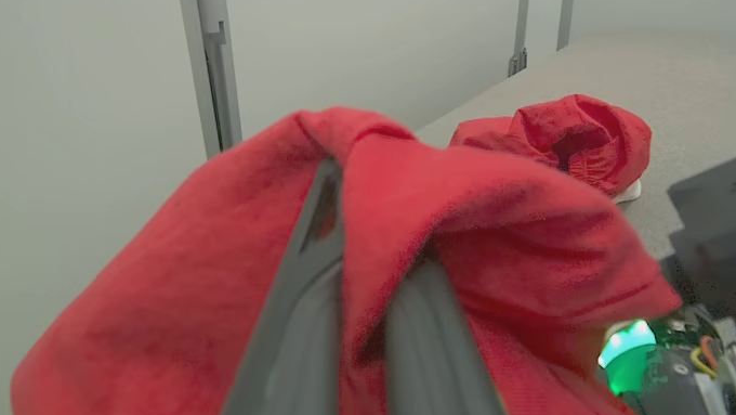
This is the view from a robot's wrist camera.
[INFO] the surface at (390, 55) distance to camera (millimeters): 1081
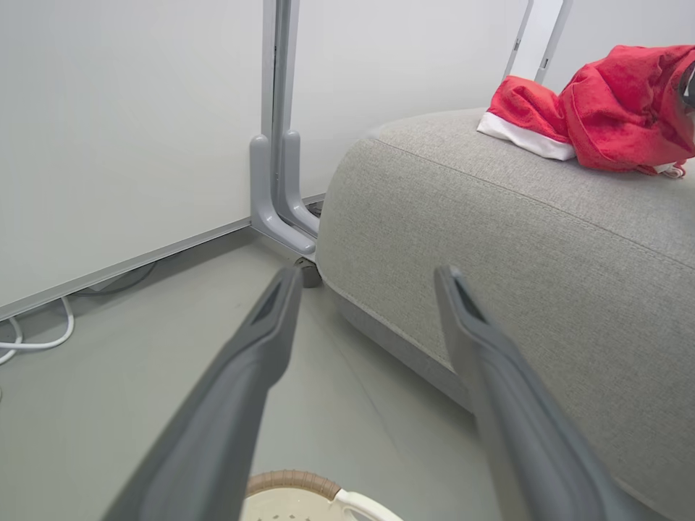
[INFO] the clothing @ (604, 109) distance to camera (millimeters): 311
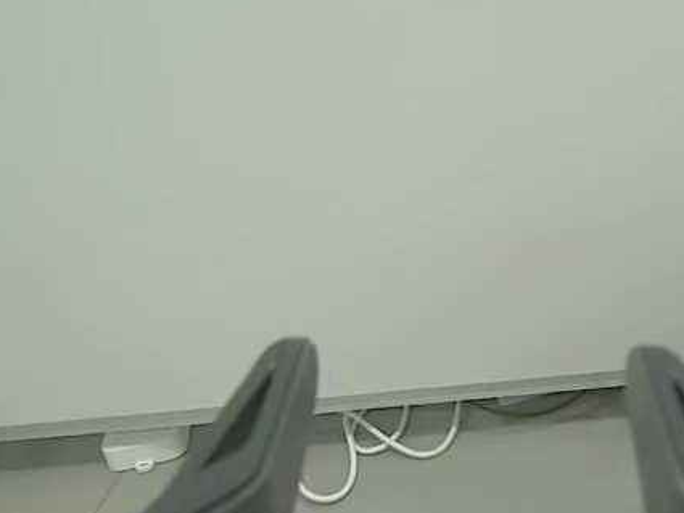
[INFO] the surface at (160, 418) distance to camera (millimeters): 913
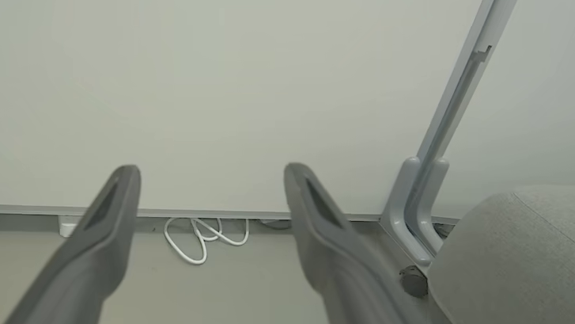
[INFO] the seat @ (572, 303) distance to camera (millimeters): 511
